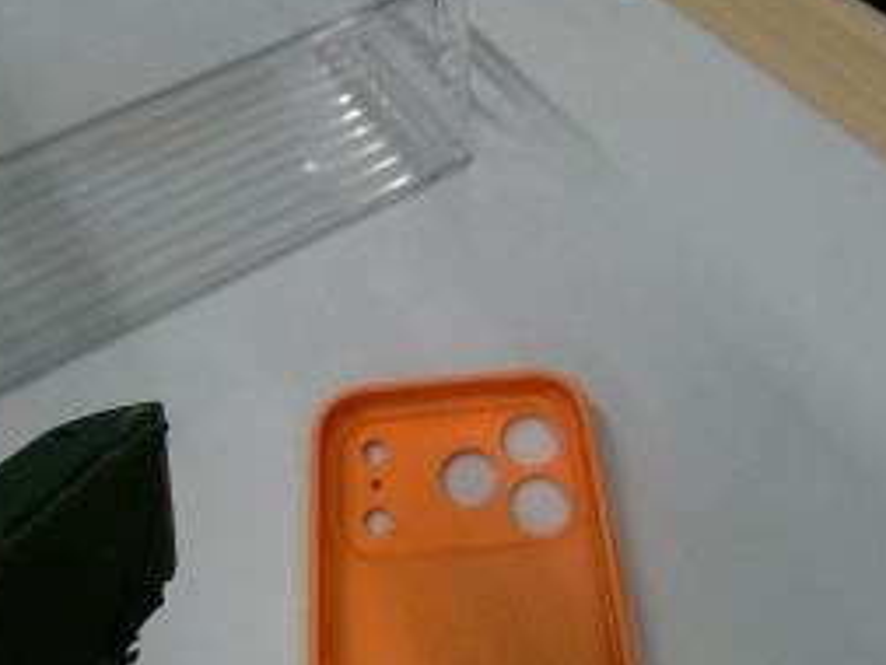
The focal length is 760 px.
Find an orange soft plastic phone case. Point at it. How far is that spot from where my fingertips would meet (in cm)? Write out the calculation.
Where the fingertips would meet: pixel (525, 415), depth ≈ 11.2 cm
Orange soft plastic phone case: pixel (474, 659), depth ≈ 18.7 cm
Ahead = object depth - fingertip depth = 18.7 - 11.2 = 7.5 cm
Right of the fingertips ≈ -0.7 cm
Down from the fingertips ≈ 6.4 cm
Total distance = √(ahead² + right² + down²) = √(7.5² + (-0.7)² + 6.4²) = 9.9 cm
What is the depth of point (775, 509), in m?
0.20
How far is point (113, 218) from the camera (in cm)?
27.3
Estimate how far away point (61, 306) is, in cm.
25.4
